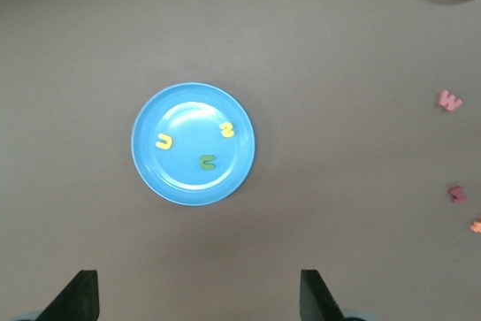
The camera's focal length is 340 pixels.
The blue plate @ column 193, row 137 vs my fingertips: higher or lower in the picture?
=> Higher
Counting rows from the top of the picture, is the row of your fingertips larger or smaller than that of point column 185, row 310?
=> Smaller
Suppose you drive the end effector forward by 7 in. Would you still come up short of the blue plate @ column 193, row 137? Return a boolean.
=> True
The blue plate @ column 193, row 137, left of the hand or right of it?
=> left
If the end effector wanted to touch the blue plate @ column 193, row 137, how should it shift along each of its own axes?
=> Left: 1.5 in, up: 1.7 in, forward: 16.0 in
